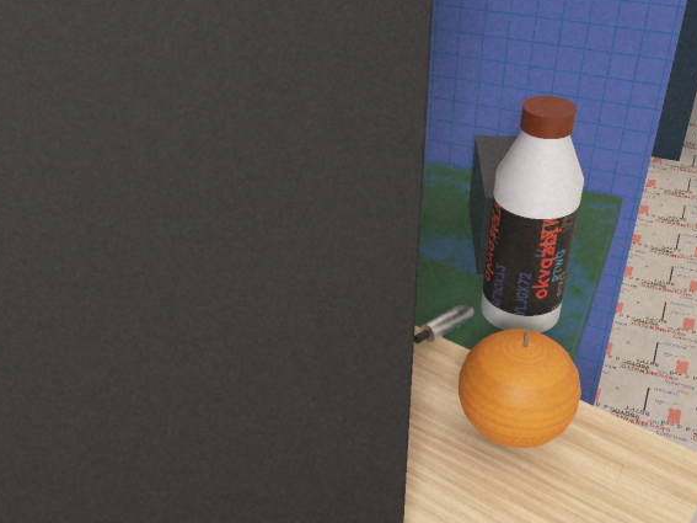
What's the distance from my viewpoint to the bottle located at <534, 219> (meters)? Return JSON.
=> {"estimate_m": 0.501}
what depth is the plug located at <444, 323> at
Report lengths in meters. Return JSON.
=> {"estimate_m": 0.541}
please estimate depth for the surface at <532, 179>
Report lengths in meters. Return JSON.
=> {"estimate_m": 0.491}
